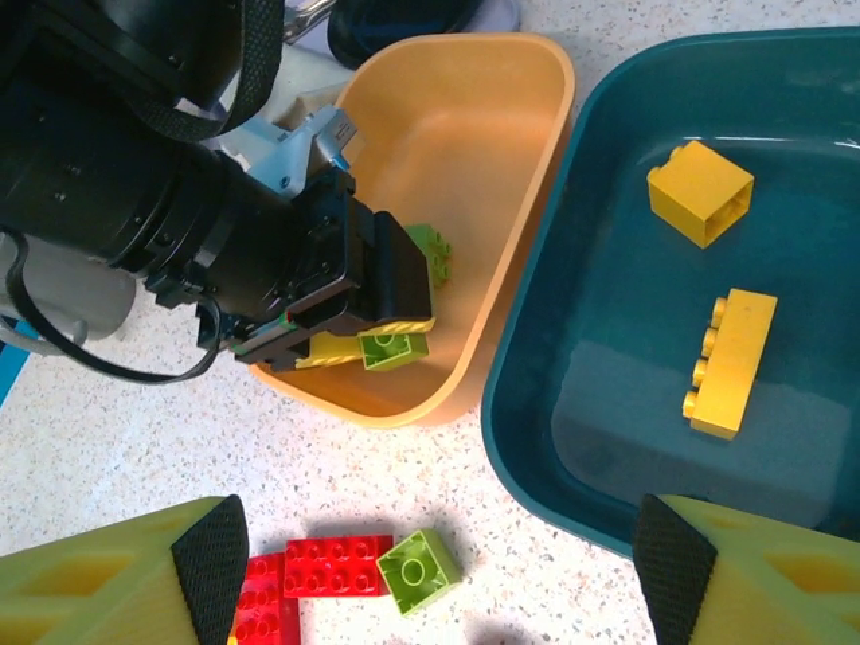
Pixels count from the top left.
does the gripper's pointing line pass within 19 mm of the orange tray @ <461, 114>

no

How far are the fingers' ends from the green brick @ <419, 570> in millimetres?

211

Tell me the distance from the viewpoint to the orange tray. Answer in millimetres.

381

